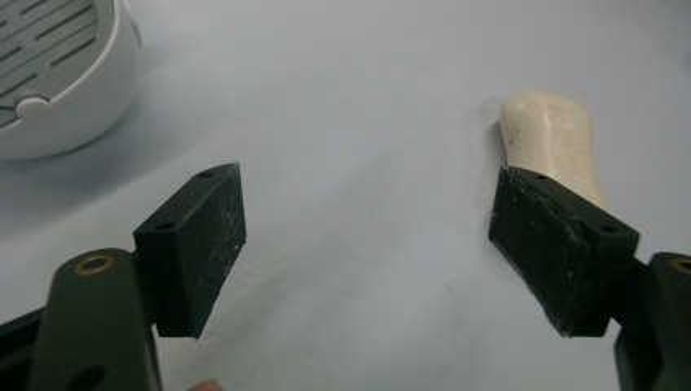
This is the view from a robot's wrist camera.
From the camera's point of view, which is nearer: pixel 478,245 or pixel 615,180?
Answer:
Pixel 478,245
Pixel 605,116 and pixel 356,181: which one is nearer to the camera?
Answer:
Pixel 356,181
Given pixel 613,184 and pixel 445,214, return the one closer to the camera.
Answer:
Pixel 445,214
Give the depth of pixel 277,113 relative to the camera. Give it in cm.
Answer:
Approximately 18.9 centimeters
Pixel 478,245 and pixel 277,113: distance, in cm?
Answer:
Approximately 12.4 centimeters
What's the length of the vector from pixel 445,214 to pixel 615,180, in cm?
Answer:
Approximately 11.7 centimeters
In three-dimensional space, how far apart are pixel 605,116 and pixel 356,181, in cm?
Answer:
Approximately 18.4 centimeters
